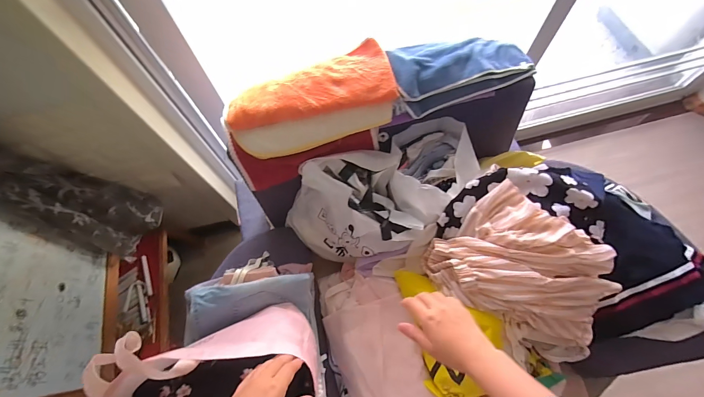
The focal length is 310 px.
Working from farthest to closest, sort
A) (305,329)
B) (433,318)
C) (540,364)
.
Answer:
(540,364) → (305,329) → (433,318)

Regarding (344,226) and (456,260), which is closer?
(456,260)

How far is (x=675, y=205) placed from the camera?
58.35 inches

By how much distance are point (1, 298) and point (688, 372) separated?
2.100 meters

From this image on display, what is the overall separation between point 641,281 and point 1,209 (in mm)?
1406

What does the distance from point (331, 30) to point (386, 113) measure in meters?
0.411

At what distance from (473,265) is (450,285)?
72mm

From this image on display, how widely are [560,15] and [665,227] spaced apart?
607 millimetres

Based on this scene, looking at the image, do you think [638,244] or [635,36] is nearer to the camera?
[638,244]

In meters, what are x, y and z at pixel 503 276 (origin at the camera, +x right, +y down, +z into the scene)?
(0.296, 0.152, 0.614)

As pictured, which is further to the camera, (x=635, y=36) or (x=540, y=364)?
(x=635, y=36)

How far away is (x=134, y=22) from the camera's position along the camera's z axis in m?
0.694

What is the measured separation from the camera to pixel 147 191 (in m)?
0.970

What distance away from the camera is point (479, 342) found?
0.403m

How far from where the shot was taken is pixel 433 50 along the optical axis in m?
0.737

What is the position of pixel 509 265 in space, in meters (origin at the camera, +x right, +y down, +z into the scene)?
(0.307, 0.129, 0.612)

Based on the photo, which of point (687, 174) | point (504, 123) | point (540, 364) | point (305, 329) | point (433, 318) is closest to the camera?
point (433, 318)

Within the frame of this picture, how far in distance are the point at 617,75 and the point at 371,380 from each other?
171.5cm

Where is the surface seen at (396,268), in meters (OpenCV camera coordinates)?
(0.109, 0.170, 0.767)

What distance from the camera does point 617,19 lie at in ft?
5.349

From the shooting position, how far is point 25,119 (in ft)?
2.293

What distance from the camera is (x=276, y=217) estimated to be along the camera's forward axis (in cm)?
88.5

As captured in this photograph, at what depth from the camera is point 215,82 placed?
85.4cm
